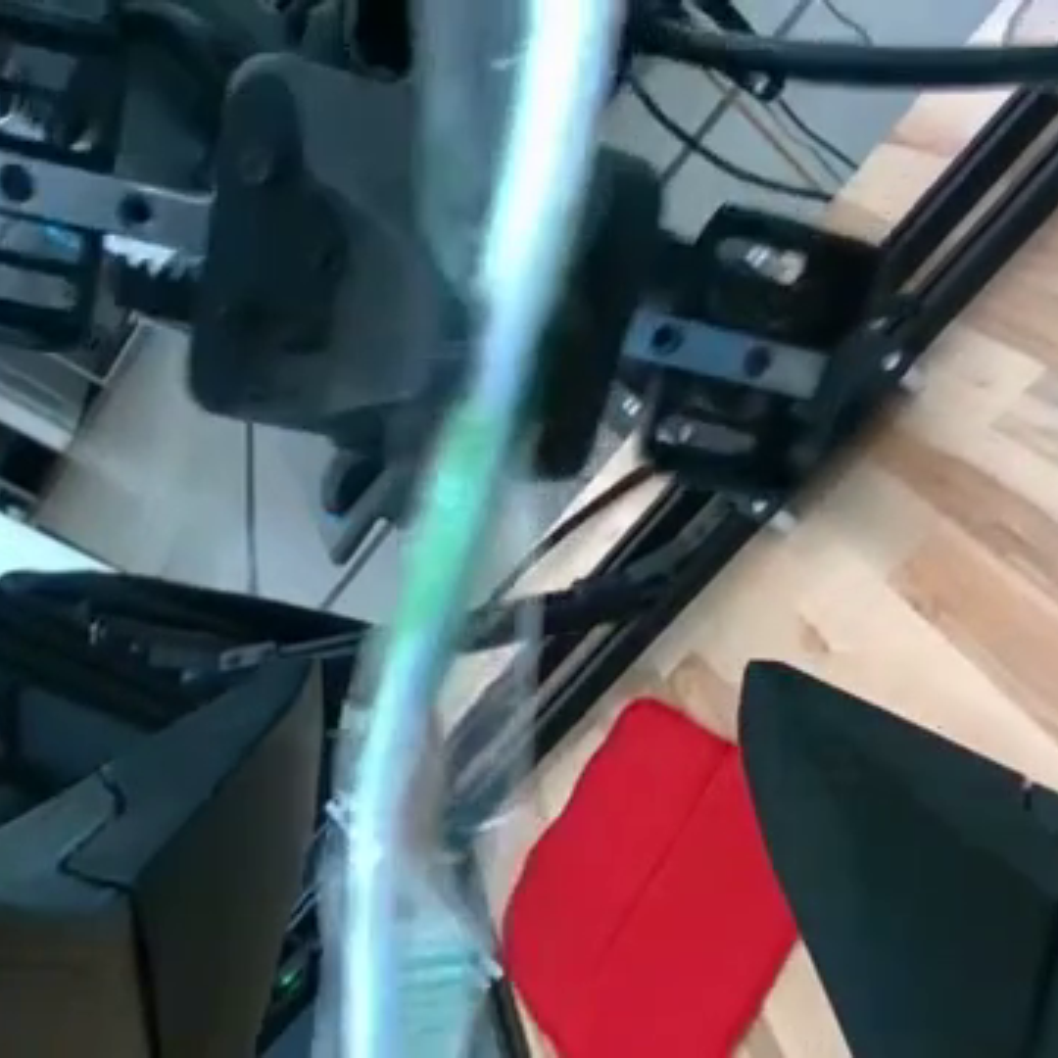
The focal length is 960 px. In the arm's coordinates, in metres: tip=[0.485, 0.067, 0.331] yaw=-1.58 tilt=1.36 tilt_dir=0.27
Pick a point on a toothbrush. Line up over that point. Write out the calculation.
Toothbrush: at (489, 324)
Spot straight below the gripper: (535, 694)
Error right in the picture ~ 0.025 m (measured in the arm's xy plane; from this camera angle, the point appears left of the landing spot)
Error up in the picture ~ 0.020 m
Picture right, in the arm's axes = (cos(yaw), sin(yaw)) = (cos(-1.58), sin(-1.58)) = (-0.009, -1.000)
Picture up, in the arm's axes = (-sin(yaw), cos(yaw)) = (1.000, -0.009)
Move = error right * picture right + error up * picture up = 0.025 * (-0.009, -1.000) + 0.020 * (1.000, -0.009) = (0.020, -0.025) m
Target = tip + move = (0.485, 0.067) + (0.020, -0.025) = (0.505, 0.042) m
Distance to move = sqrt(0.020**2 + (-0.025)**2) = 0.032 m
Lined up before the move (within 0.02 m)? 0.032 >= 0.02, so no
